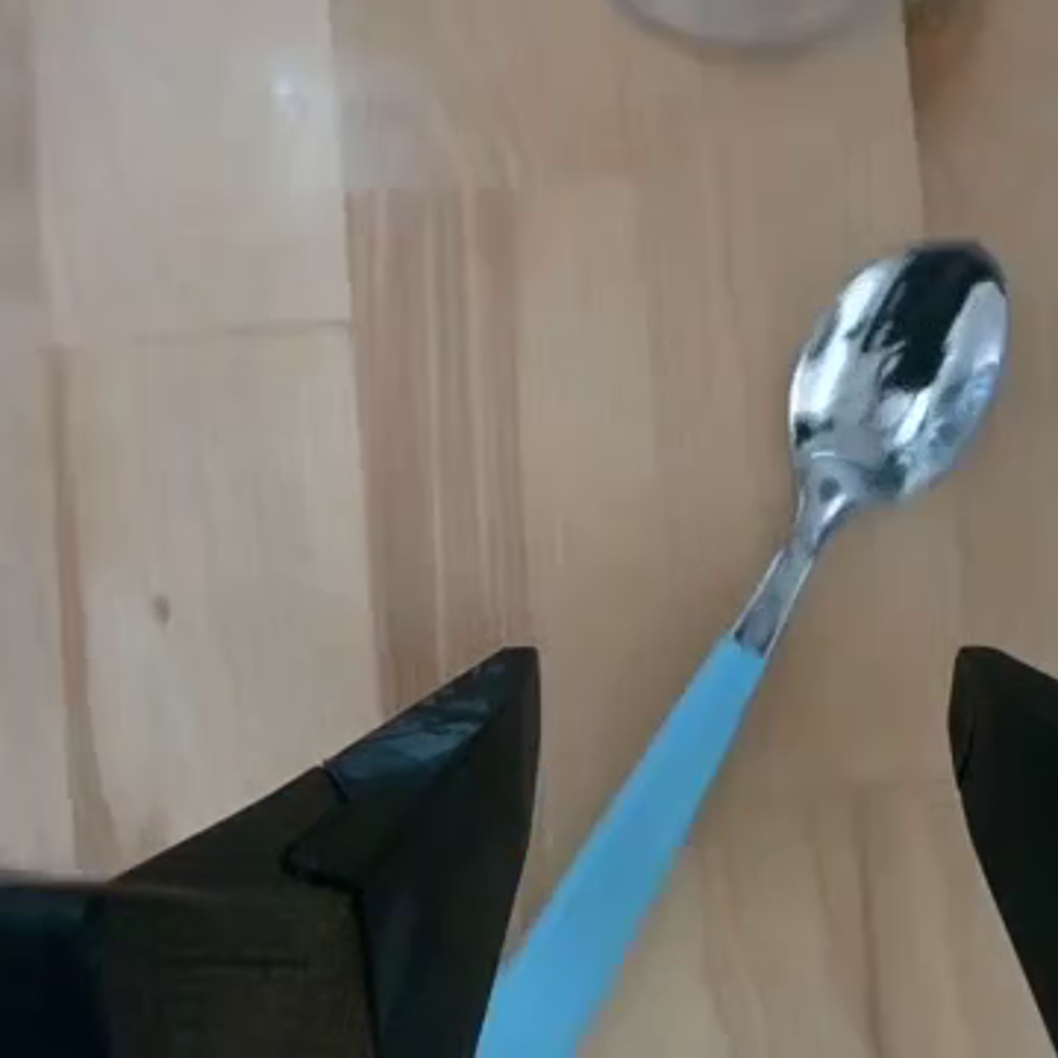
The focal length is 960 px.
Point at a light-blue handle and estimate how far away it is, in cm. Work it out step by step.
Pixel: (565, 968)
Endpoints: (587, 837), (665, 879)
Span in the image = sqrt((665 - 587)**2 + (879 - 837)**2) = 89 px
Physical span ~ 1.3 cm
Depth = focal length * physical span / span in the image = 960 * 1.3 / 89 = 14.0 cm
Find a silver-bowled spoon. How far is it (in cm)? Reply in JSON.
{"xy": [903, 351], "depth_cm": 14.3}
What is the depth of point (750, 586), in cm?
15.3
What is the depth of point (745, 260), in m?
0.156
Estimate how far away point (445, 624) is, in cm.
14.9
